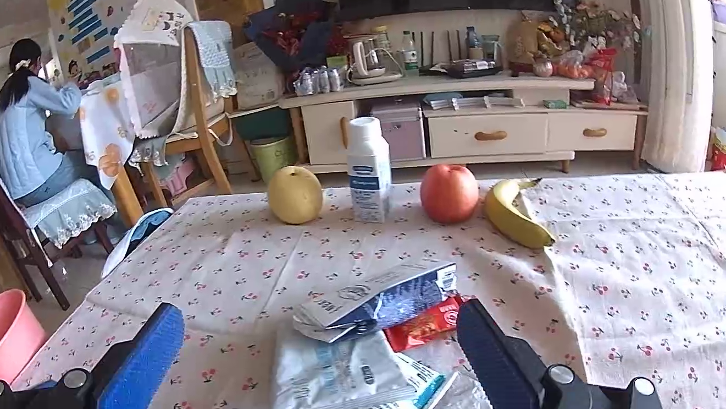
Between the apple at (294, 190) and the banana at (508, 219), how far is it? Around 28.0 centimeters, point to point.
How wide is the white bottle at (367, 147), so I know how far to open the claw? About 5.5 centimeters across.
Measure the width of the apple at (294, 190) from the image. roughly 7.7 centimeters
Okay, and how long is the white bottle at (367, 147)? Around 14.0 centimeters long.
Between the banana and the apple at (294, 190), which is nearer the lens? The banana is the nearer one.
